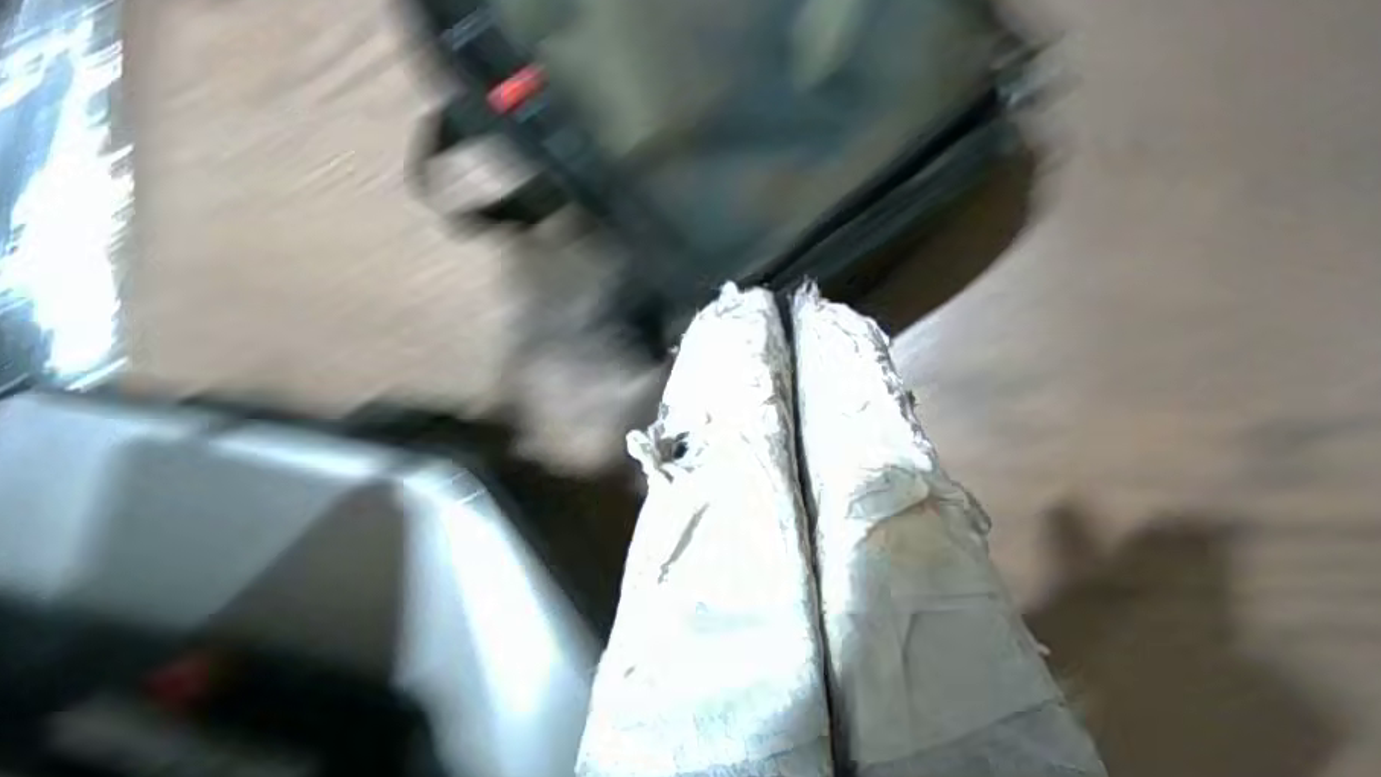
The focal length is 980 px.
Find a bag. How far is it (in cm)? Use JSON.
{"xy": [746, 79], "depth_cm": 47.1}
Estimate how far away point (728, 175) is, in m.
0.483
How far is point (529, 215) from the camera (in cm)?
68.3
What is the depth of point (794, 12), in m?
0.457
